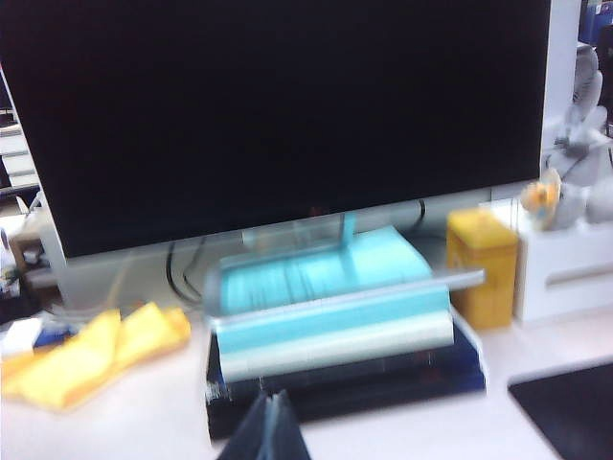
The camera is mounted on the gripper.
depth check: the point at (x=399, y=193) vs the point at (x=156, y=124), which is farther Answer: The point at (x=399, y=193).
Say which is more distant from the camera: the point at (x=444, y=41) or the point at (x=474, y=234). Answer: The point at (x=474, y=234).
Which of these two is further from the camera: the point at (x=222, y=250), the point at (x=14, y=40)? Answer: The point at (x=222, y=250).
